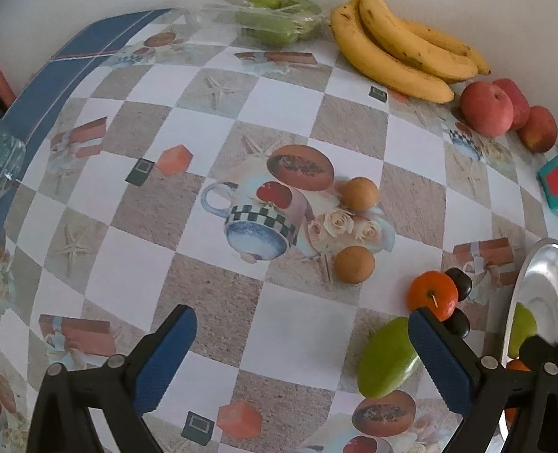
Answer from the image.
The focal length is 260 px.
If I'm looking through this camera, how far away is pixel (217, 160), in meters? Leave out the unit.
0.194
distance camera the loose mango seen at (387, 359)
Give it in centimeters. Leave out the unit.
12.3
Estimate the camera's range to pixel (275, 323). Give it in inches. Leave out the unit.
6.2
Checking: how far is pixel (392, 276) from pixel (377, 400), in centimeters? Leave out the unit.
9.3
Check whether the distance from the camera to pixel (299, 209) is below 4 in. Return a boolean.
false
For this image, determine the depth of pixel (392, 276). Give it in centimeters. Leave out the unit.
17.0
